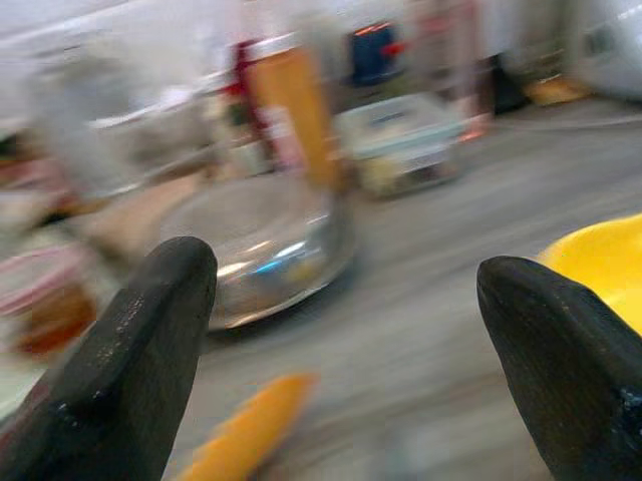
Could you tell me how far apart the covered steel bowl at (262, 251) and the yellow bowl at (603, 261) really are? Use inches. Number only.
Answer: 7.8
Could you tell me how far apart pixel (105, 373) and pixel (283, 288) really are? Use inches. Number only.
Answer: 8.9
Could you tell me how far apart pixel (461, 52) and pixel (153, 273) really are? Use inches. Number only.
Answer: 18.3
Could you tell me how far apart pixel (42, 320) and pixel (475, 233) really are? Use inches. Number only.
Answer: 12.5
